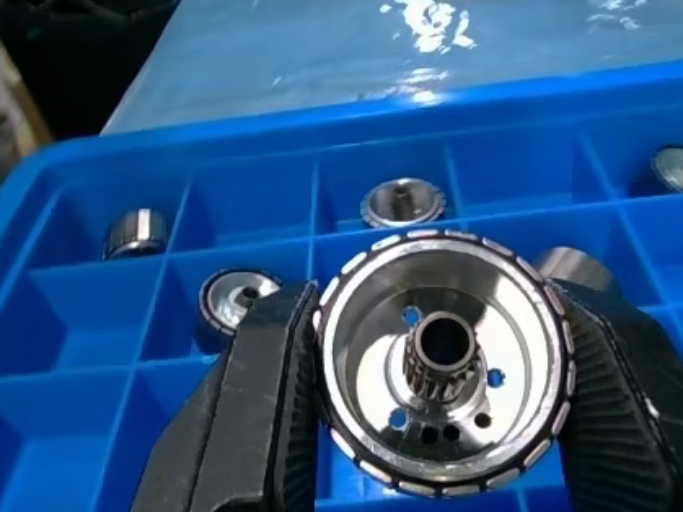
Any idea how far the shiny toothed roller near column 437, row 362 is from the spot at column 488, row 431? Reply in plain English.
Somewhere around 0.4 inches.

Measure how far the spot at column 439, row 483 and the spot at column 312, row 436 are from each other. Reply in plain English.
Roughly 0.7 inches.

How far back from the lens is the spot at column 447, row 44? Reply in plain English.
It's 16.1 inches away.

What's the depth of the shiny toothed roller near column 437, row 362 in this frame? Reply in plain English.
Its depth is about 3.4 inches.

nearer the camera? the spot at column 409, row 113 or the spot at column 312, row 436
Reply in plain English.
the spot at column 312, row 436

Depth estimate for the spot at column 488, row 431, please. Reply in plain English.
3.3 inches from the camera.

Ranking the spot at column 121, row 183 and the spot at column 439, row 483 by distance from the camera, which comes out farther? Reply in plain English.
That's the spot at column 121, row 183.

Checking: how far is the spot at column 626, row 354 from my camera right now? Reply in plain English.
Around 2.9 inches.

